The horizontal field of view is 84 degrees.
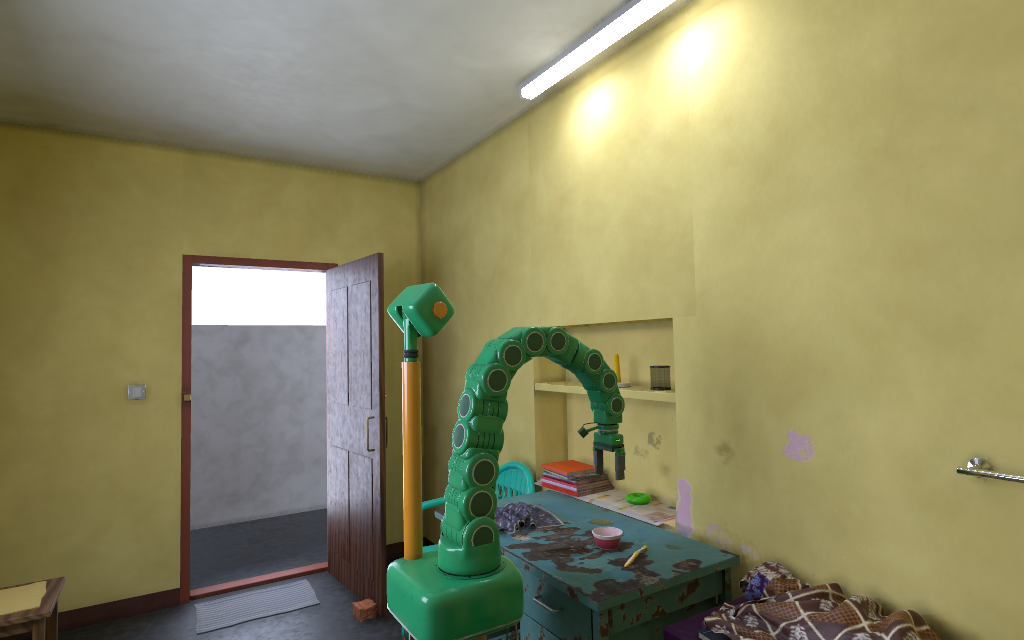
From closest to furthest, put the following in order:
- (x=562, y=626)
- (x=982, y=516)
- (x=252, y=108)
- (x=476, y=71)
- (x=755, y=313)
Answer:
(x=982, y=516)
(x=562, y=626)
(x=755, y=313)
(x=476, y=71)
(x=252, y=108)

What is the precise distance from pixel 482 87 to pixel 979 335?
7.192 ft

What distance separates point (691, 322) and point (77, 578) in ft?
11.31

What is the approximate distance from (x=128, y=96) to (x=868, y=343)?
128.77 inches

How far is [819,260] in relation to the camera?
166.7cm

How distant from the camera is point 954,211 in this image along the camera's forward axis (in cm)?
138.5

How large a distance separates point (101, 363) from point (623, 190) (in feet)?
9.75

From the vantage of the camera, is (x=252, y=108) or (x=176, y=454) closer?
(x=252, y=108)

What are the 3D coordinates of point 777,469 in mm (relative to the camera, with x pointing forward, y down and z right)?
(1775, 466, 828)

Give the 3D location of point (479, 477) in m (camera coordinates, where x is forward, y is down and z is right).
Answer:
(1.485, 0.411, -0.085)

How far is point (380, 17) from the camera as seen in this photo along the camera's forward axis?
2141 millimetres

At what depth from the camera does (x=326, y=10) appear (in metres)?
2.09

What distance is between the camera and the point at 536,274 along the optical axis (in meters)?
2.92

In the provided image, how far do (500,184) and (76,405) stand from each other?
8.608 feet

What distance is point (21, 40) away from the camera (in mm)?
2244

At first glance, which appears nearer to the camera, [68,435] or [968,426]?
[968,426]

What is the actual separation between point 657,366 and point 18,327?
3262 millimetres

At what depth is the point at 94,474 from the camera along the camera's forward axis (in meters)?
3.13

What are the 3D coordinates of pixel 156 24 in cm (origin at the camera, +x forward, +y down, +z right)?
(215.5, -111.9, -134.6)

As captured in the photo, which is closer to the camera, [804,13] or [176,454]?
[804,13]

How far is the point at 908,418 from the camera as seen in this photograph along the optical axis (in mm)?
1466

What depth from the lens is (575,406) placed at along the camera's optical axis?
117.07 inches

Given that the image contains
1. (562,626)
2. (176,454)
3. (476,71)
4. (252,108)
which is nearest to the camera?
(562,626)
